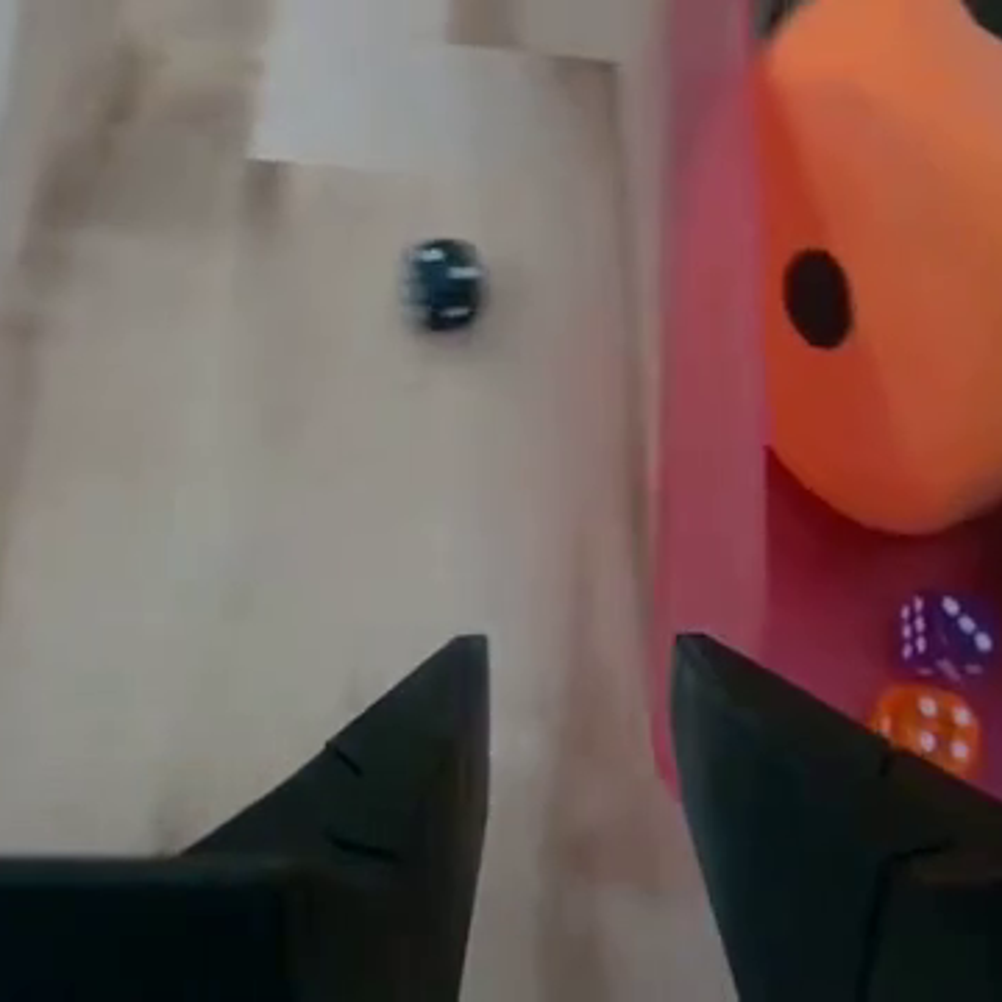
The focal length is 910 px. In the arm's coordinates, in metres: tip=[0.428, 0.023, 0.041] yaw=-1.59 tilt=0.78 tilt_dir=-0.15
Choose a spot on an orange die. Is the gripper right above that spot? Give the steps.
Orange die: pixel (928, 722)
Going straight down, the gripper lands at: (523, 747)
Gap right in the picture ≈ 0.075 m
Gap up in the picture ≈ 0.004 m
Picture right, in the arm's axes = (cos(yaw), sin(yaw)) = (cos(-1.59), sin(-1.59)) = (-0.019, -1.000)
Picture up, in the arm's axes = (-sin(yaw), cos(yaw)) = (1.000, -0.019)
Move = gap right × picture right + gap up × picture up = 0.075 × (-0.019, -1.000) + 0.004 × (1.000, -0.019) = (0.003, -0.075) m
New position = tip + move = (0.428, 0.023) + (0.003, -0.075) = (0.431, -0.052) m
Length of the move = √(0.003² + (-0.075)²) = 0.075 m
Lined up (within 0.02 m)? 0.075 ≥ 0.02, so no
